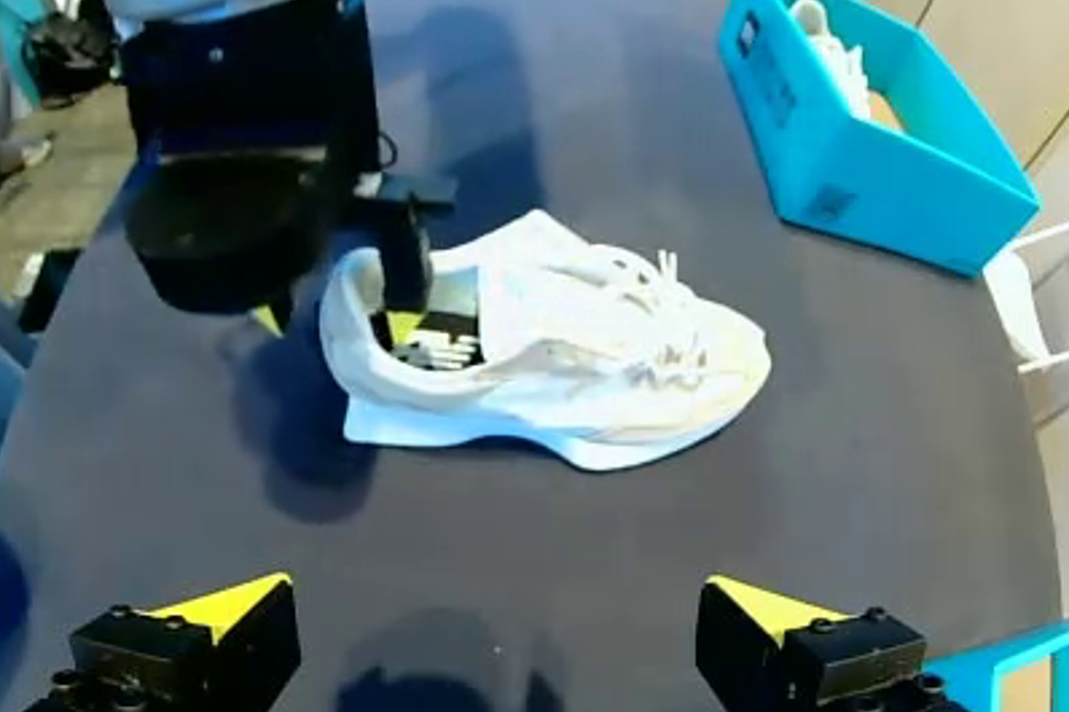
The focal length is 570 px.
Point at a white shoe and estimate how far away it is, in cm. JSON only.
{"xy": [608, 366], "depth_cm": 29.0}
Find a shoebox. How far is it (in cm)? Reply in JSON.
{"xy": [936, 192], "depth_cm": 40.2}
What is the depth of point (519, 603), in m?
0.318
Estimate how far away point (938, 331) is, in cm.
45.0
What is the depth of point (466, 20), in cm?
60.2
